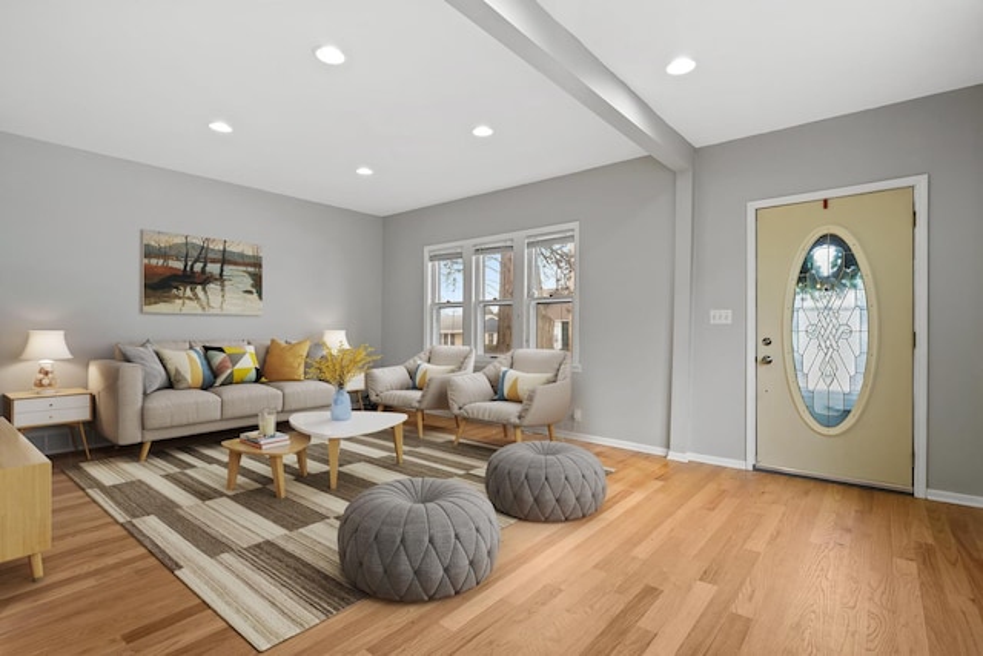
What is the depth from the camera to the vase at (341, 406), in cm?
358.8
